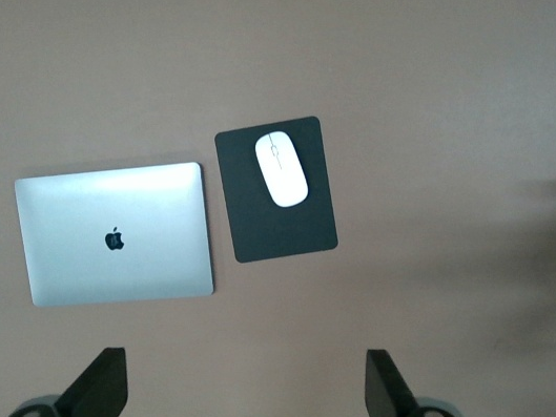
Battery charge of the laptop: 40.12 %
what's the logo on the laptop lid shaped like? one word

Apple

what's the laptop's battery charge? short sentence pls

The laptop's battery charge is 40.12 %.

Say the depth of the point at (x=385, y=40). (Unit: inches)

24.3 inches

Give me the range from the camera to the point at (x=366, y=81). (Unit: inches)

24.5 inches

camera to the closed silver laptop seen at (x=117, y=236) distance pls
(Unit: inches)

25.4 inches

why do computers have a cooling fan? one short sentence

A fan moves heat away from parts like the processor so they don't overheat.

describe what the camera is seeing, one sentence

A closed silver laptop lies next to a white mouse on a dark mouse pad, on a plain beige-grey surface, with two dark gripper fingers at the bottom edge.

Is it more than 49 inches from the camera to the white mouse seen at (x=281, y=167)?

no

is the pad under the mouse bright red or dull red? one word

Black

